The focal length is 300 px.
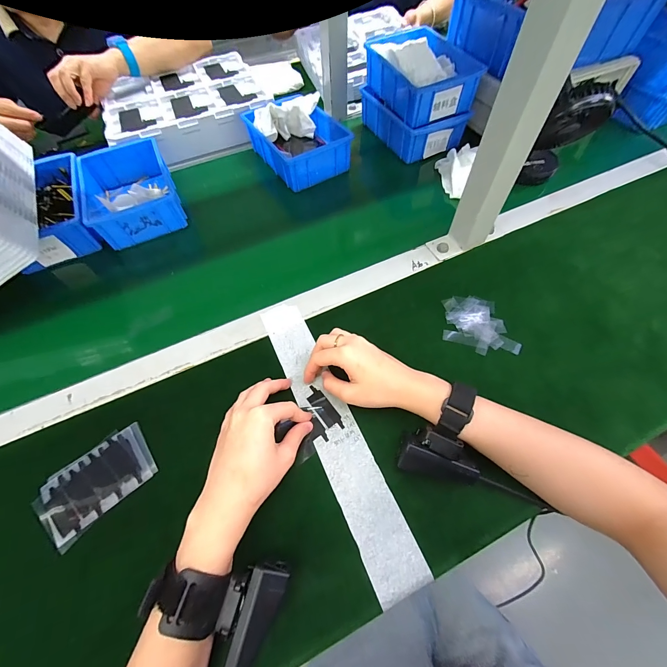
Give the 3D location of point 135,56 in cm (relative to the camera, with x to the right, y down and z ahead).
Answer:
(-40.5, -56.7, 62.3)

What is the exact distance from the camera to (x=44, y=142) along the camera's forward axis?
642mm

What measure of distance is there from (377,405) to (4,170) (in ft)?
1.847

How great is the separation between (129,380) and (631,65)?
3.159 ft

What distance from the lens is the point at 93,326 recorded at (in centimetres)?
51.5

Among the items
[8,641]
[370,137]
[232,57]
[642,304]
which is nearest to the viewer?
[8,641]

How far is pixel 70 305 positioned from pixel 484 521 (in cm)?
64.6

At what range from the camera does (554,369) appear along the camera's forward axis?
0.356 m

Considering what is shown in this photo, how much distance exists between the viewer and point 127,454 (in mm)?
323

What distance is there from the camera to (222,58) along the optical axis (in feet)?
2.366

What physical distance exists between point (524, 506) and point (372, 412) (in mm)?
161

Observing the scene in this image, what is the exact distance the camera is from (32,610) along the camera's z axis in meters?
0.309

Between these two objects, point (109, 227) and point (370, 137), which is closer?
point (109, 227)

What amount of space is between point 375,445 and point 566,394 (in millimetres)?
222

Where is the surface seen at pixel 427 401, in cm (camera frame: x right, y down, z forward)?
(8.9, 6.5, 29.1)

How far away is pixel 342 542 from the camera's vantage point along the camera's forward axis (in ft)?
0.898

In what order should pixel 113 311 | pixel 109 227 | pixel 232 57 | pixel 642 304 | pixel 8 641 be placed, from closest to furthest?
pixel 8 641, pixel 642 304, pixel 109 227, pixel 113 311, pixel 232 57

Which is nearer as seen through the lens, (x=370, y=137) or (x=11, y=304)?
(x=11, y=304)

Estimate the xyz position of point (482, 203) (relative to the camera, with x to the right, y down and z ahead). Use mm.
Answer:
(188, -164, 385)

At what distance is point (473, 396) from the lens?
28.8 cm

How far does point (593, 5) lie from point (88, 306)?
70.4 centimetres

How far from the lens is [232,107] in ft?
1.904
